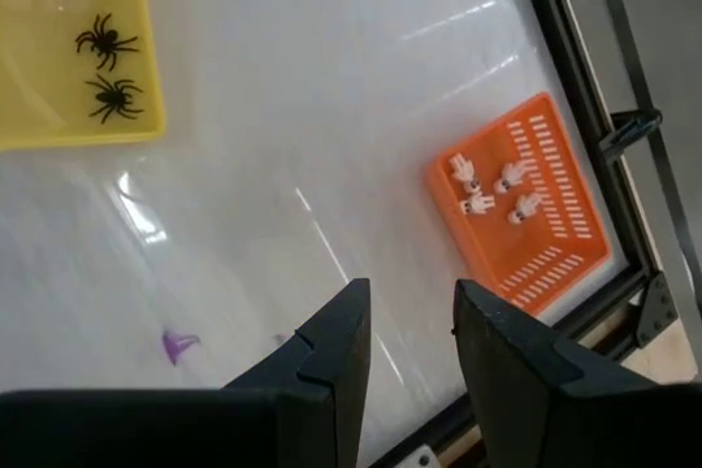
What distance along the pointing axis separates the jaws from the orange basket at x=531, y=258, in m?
0.262 m
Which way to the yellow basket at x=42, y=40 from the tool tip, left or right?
Left
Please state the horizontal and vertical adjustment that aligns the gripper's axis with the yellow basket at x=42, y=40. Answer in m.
Left: 0.217 m and up: 0.076 m
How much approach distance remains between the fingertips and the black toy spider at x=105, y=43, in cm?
19.3 cm
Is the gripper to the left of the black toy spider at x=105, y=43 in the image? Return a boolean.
False
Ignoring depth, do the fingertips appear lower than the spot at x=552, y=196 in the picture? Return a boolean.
True
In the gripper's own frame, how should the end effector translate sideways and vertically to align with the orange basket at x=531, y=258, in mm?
Right: 127 mm and down: 103 mm
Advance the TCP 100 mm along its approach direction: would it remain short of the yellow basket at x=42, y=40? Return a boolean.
True
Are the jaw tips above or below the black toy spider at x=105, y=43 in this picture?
Below
